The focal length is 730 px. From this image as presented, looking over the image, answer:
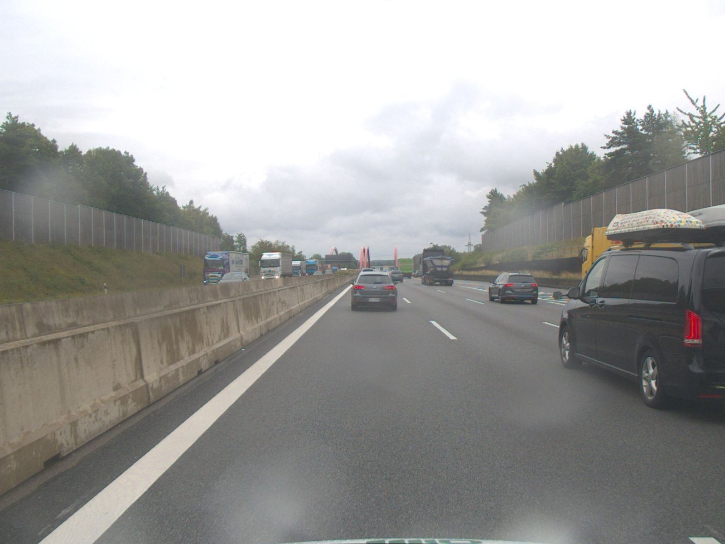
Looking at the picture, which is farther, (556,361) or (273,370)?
(556,361)

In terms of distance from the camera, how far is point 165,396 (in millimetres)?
8635

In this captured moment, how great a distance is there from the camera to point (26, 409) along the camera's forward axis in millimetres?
5352

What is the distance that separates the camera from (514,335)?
57.3ft

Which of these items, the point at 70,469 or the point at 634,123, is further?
the point at 634,123

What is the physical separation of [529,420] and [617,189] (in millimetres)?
68404

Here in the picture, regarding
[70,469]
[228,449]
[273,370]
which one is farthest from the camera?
[273,370]

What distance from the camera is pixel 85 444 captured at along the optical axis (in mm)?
6244

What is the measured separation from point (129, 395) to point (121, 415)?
1.09ft

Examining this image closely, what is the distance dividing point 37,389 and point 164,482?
1.19 meters

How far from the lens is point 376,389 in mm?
9452

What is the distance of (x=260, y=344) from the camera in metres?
14.9

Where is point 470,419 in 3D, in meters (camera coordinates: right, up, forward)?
(1.12, -1.45, 7.57)

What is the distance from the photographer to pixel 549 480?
541 cm

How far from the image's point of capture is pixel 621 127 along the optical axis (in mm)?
78185

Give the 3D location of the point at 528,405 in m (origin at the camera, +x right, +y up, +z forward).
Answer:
(1.91, -1.48, 8.42)

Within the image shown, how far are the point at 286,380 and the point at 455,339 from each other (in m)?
6.95

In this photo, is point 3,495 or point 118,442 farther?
point 118,442

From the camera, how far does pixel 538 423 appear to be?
7.43 m

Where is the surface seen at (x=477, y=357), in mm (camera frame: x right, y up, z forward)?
(2062, -1457, 13079)

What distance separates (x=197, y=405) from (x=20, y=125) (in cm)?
7793

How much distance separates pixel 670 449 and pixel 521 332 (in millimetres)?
11943

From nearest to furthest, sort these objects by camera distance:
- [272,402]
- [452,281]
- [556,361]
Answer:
[272,402] → [556,361] → [452,281]
